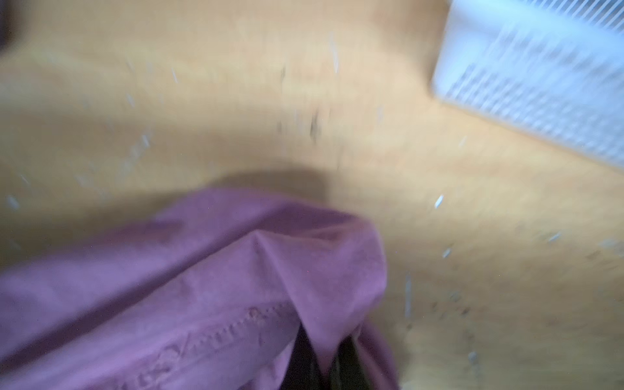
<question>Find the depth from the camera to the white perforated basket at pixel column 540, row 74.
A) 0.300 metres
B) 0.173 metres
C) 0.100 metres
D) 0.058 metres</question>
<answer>B)</answer>
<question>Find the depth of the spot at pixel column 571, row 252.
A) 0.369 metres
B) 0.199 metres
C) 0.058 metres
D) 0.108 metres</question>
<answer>B)</answer>
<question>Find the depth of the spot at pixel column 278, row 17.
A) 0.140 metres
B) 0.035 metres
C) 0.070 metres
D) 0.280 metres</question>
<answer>D)</answer>
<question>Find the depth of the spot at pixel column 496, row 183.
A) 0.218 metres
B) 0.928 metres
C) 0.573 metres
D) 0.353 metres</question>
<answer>A)</answer>
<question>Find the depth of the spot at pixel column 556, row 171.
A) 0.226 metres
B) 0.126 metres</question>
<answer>A)</answer>
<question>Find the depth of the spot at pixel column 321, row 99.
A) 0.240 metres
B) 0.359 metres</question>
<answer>A)</answer>
